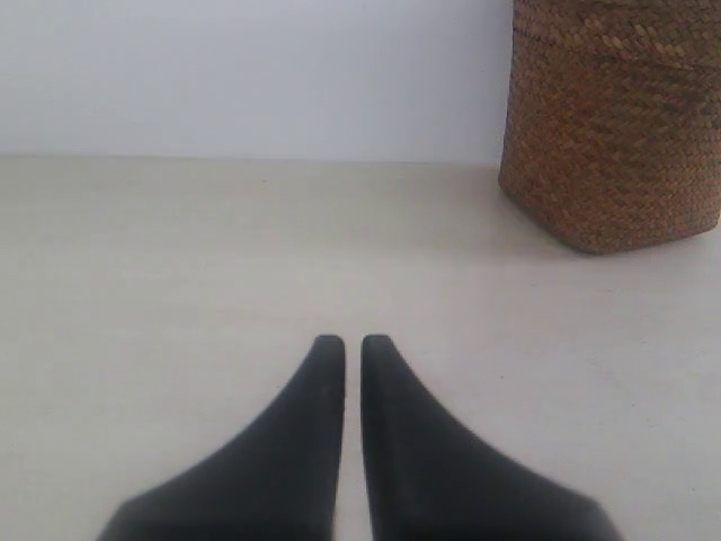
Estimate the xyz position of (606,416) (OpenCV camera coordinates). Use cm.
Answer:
(15.2, 10.5, 34.3)

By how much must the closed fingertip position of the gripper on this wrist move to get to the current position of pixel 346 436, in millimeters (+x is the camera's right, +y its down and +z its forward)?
(-4, 0, -26)

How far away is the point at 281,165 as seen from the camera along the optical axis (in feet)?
2.12

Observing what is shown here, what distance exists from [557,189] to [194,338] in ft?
1.08

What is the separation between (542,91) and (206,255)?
319 millimetres

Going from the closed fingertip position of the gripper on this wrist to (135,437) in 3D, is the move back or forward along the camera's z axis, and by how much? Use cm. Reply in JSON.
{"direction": "forward", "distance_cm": 20.4}

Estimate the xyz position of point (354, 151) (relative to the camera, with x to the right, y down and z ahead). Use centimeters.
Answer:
(-0.5, -11.1, 65.4)

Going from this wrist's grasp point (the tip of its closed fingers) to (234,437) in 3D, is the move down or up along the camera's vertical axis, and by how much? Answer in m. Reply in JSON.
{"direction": "down", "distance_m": 0.081}

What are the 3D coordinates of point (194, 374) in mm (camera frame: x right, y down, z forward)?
(-108, 85, 365)

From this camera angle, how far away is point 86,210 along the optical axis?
1.805ft

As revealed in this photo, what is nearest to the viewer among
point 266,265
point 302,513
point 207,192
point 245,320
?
point 302,513

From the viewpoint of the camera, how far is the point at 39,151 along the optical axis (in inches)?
25.63

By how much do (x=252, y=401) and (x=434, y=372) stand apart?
0.12 metres

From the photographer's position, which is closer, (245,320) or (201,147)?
(245,320)

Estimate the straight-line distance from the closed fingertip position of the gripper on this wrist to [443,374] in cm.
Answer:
26.3

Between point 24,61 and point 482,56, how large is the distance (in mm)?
485

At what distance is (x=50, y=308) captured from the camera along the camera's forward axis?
0.42m

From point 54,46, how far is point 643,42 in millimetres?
554

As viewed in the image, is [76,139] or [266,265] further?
[76,139]

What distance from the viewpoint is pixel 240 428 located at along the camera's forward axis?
32.9cm

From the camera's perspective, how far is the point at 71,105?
2.033 ft

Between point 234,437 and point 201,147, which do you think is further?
point 201,147

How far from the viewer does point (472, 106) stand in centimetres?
62.5

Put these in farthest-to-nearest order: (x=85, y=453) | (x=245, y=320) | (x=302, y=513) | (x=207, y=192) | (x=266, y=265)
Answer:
(x=207, y=192) > (x=266, y=265) > (x=245, y=320) > (x=85, y=453) > (x=302, y=513)

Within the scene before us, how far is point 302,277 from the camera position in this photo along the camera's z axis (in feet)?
1.50

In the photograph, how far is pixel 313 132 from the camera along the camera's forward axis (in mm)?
640

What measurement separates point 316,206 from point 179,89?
206mm
